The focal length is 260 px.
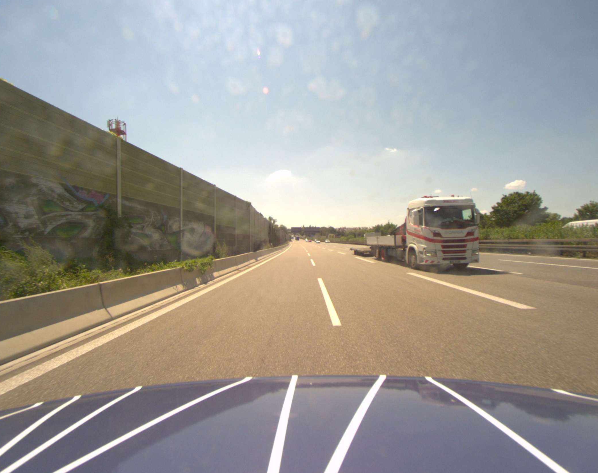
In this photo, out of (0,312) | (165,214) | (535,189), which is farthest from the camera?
(535,189)

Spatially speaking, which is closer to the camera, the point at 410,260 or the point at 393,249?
the point at 410,260

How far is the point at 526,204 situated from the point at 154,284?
60.7 meters

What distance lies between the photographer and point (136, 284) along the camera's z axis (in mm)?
6570

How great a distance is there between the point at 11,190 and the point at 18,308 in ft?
10.6

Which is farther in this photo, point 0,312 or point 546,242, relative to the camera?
point 546,242

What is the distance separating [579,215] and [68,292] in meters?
56.0

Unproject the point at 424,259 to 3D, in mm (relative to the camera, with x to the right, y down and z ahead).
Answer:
(6546, 1224, 13718)

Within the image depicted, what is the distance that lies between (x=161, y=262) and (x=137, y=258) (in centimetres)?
145

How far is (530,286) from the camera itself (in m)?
8.46

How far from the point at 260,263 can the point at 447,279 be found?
14.4 meters

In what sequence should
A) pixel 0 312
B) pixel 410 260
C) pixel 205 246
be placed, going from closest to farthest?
pixel 0 312
pixel 410 260
pixel 205 246

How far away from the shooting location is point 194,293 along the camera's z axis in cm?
901

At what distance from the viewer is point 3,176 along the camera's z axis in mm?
5812

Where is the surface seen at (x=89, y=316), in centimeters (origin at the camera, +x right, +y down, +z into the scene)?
(-418, 159, 504)

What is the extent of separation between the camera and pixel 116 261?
8578 mm

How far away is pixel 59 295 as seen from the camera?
5.31 m

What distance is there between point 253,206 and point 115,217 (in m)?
18.2

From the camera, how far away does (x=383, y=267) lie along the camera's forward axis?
50.6 ft

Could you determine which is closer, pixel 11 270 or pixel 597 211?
pixel 11 270

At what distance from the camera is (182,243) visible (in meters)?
13.0

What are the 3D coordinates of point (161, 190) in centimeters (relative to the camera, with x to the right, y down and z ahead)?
(-613, -202, 1146)

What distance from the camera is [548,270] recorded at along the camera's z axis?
11.6 m
